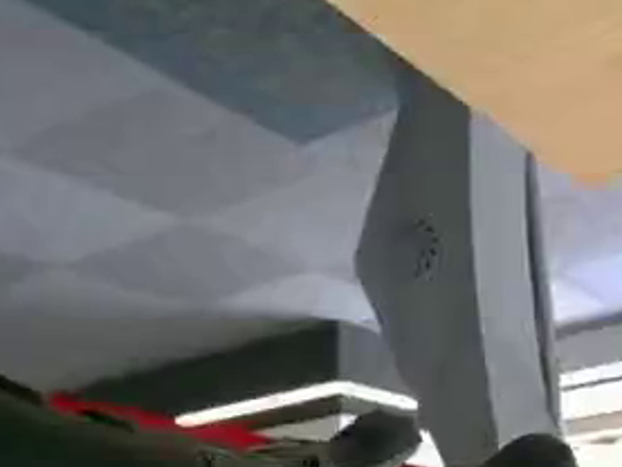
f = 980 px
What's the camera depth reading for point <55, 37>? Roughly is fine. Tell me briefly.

The scene depth at point <55, 37> is 6 ft.

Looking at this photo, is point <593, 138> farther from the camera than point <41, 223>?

No.

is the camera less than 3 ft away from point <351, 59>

No.

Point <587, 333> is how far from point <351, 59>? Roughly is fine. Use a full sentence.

The direct distance between point <351, 59> and point <587, 333> works out to 7 ft.

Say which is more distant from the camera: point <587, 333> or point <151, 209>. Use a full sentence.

Of the two, point <587, 333> and point <151, 209>, the farther is point <587, 333>.

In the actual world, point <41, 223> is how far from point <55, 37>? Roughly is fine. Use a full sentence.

The vector from point <41, 223> to point <55, 37> has a length of 3 ft.

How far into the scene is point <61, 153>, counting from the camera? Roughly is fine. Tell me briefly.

The distance between the lens and point <61, 153> is 7 ft.

